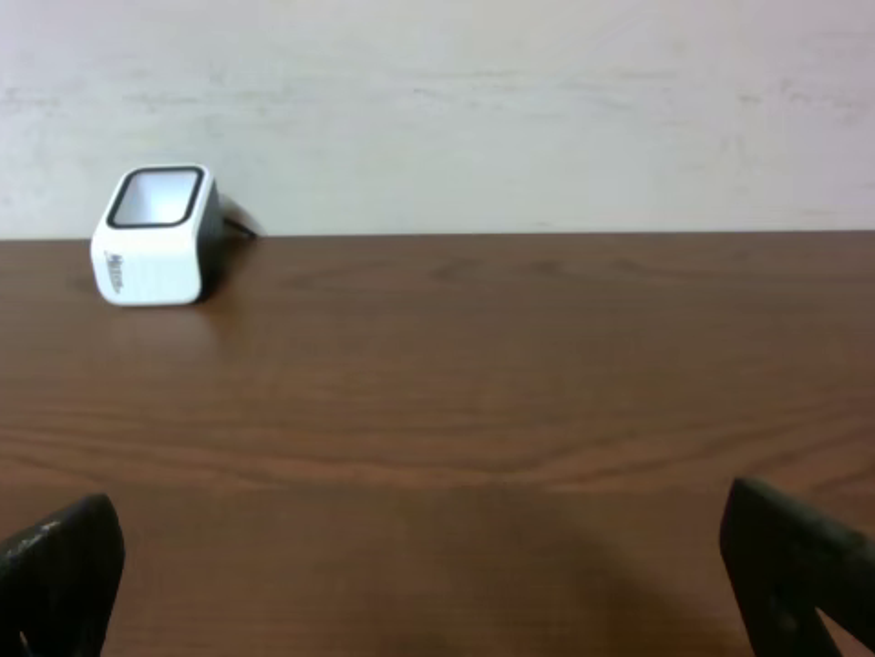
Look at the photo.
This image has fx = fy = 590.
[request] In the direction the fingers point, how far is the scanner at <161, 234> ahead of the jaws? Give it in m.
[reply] 0.387 m
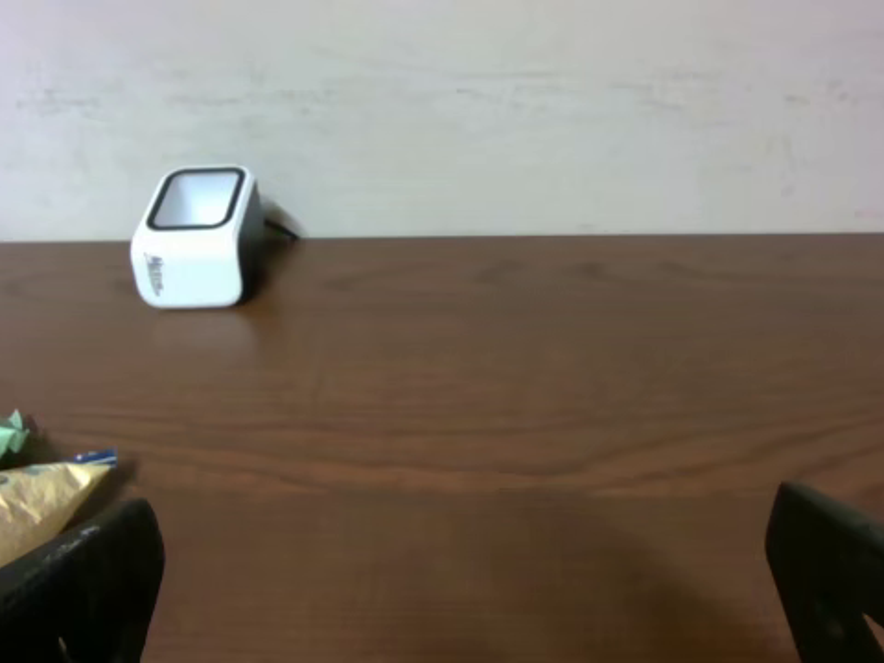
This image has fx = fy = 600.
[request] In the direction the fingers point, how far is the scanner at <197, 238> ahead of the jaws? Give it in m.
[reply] 0.385 m
